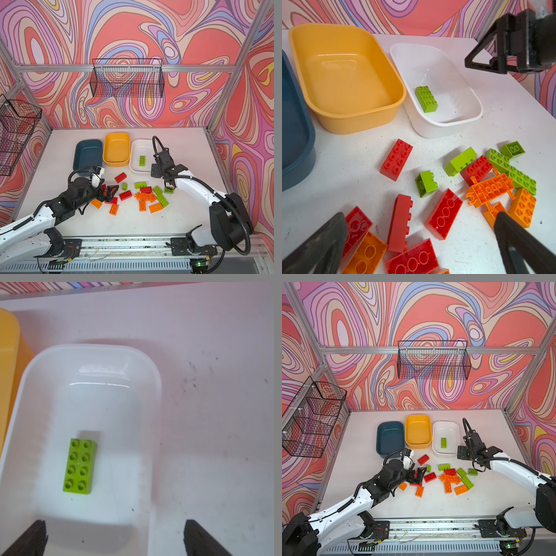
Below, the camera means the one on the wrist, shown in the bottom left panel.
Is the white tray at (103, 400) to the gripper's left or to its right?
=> left
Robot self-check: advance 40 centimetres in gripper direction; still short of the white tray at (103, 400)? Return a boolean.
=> false
